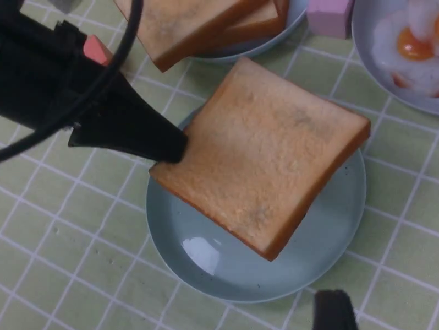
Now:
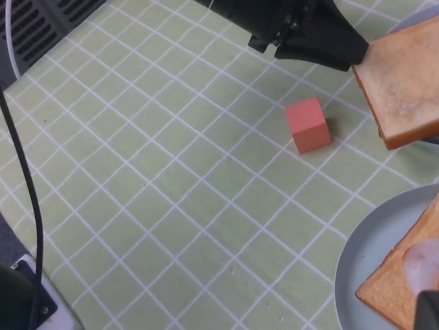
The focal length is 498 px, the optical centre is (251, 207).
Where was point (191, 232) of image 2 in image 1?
[9, 204]
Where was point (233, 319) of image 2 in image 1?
[68, 276]
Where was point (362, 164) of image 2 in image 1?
[156, 93]
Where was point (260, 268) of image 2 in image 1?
[82, 219]
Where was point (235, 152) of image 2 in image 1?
hidden
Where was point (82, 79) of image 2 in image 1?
out of view
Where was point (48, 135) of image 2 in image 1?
out of view
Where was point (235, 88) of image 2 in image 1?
hidden
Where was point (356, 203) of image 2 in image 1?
hidden
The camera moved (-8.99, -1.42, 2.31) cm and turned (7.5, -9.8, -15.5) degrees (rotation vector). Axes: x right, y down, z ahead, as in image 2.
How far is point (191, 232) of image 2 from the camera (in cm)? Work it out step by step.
Match in image 1: (9, 204)
Lens distortion: small
With the camera's turn undone = (9, 204) rotated by (-7.5, 9.8, 15.5) degrees = (107, 217)
Disparity in x = 107 - 191 = -84 px
Pixels from centre = 107 - 251 = -144 px
Depth = (focal length × move right - pixels from centre × move ahead) / disparity = (498 × (-8.99) - (-144) × 2.31) / (-84) = (-4477.02 - (-332.64)) / (-84) = -4144.38 / (-84) = 49.3 cm
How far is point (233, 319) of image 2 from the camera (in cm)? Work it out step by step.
Match in image 1: (68, 276)
Lens distortion: small
With the camera's turn undone = (68, 276) rotated by (-7.5, 9.8, 15.5) degrees = (136, 299)
Disparity in x = 136 - 233 = -97 px
Pixels from centre = 136 - 251 = -115 px
Depth = (focal length × move right - pixels from centre × move ahead) / disparity = (498 × (-8.99) - (-115) × 2.31) / (-97) = (-4477.02 - (-265.65)) / (-97) = -4211.37 / (-97) = 43.4 cm
